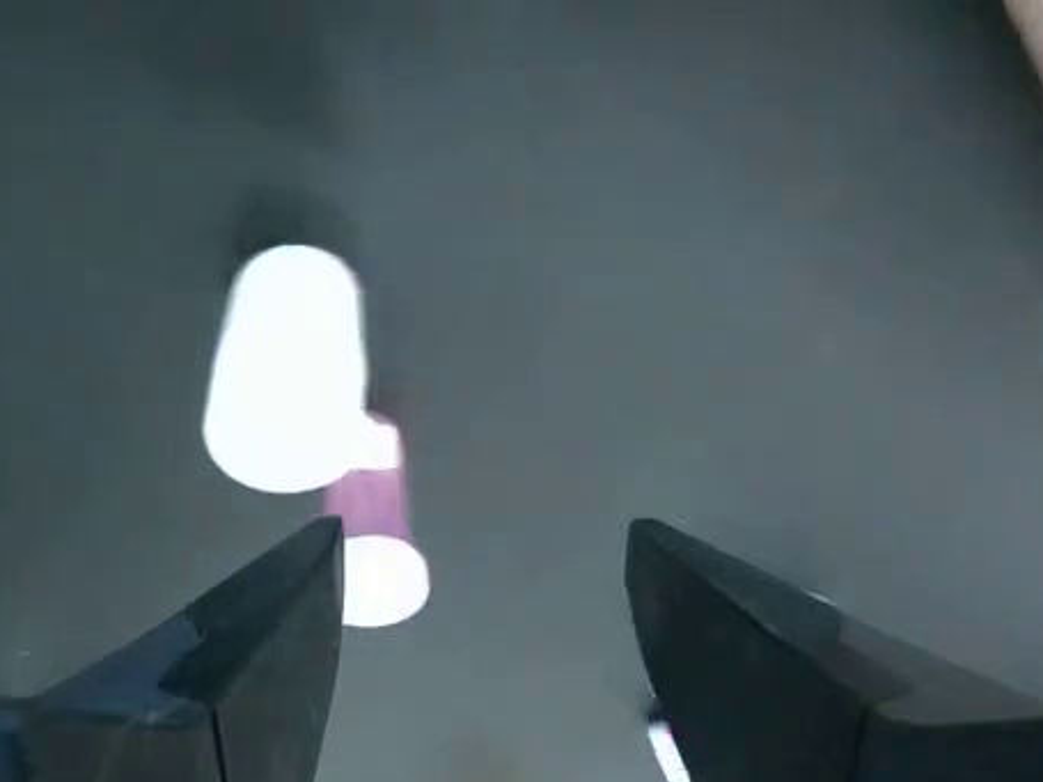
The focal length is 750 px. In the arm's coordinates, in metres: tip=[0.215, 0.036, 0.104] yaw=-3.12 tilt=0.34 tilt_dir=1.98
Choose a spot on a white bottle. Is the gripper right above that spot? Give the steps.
White bottle: at (283, 365)
Where the gripper would land: (404, 234)
Offset right in the picture ≈ -0.032 m
Offset up in the picture ≈ -0.007 m
Picture right, in the arm's axes = (cos(yaw), sin(yaw)) = (cos(-3.12), sin(-3.12)) = (-1.000, -0.022)
Picture up, in the arm's axes = (-sin(yaw), cos(yaw)) = (0.022, -1.000)
Move = offset right × picture right + offset up × picture up = -0.032 × (-1.000, -0.022) + (-0.007) × (0.022, -1.000) = (0.032, 0.008) m
New position = tip + move = (0.215, 0.036) + (0.032, 0.008) = (0.247, 0.044) m
Distance to move = √(0.032² + 0.008²) = 0.033 m
Lined up (within 0.02 m)? 0.033 ≥ 0.02, so no
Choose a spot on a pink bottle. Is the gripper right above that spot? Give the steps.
Pink bottle: at (367, 540)
Where the gripper would land: (404, 234)
Offset right in the picture ≈ -0.017 m
Offset up in the picture ≈ -0.051 m
Picture right, in the arm's axes = (cos(yaw), sin(yaw)) = (cos(-3.12), sin(-3.12)) = (-1.000, -0.022)
Picture up, in the arm's axes = (-sin(yaw), cos(yaw)) = (0.022, -1.000)
Move = offset right × picture right + offset up × picture up = -0.017 × (-1.000, -0.022) + (-0.051) × (0.022, -1.000) = (0.016, 0.051) m
New position = tip + move = (0.215, 0.036) + (0.016, 0.051) = (0.231, 0.087) m
Distance to move = √(0.016² + 0.051²) = 0.053 m
Lined up (within 0.02 m)? 0.053 ≥ 0.02, so no
